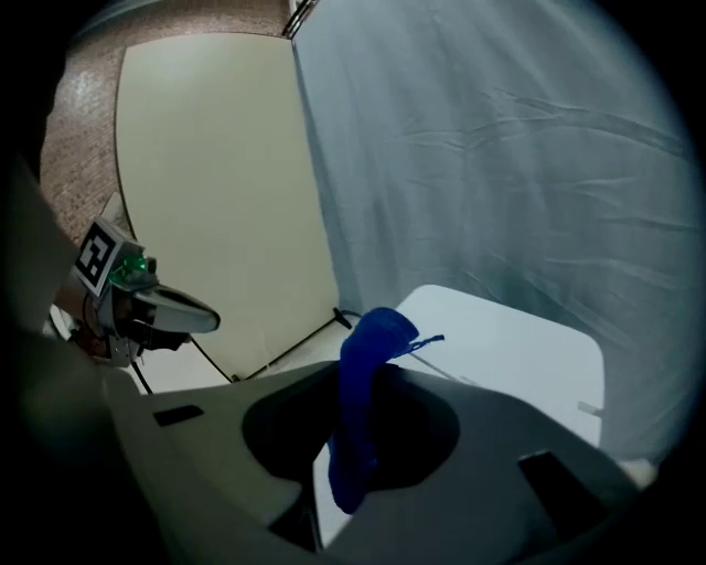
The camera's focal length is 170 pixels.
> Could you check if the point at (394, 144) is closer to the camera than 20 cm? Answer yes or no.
No.
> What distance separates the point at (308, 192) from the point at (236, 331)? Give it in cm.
Approximately 78.5 cm.
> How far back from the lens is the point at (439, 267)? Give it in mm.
Approximately 455 mm.
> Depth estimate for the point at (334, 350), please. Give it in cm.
Approximately 84.5 cm.
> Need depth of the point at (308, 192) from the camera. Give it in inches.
Approximately 31.6 in.
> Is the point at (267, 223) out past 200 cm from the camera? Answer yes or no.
No.
